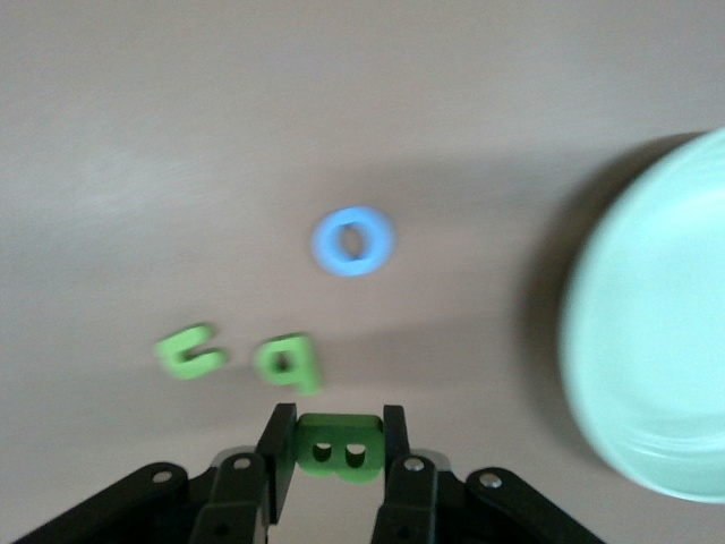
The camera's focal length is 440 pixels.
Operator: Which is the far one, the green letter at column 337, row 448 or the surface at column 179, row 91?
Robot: The more distant is the surface at column 179, row 91.
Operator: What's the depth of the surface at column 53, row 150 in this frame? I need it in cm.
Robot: The camera is 19.7 cm from the surface at column 53, row 150.
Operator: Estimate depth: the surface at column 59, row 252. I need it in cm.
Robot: About 20.6 cm from the camera.
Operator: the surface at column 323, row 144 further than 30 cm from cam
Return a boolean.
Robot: false
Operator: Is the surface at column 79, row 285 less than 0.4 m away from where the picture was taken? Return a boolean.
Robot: true
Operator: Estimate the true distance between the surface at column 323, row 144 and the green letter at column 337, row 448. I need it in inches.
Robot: I'd say 5.3 in.
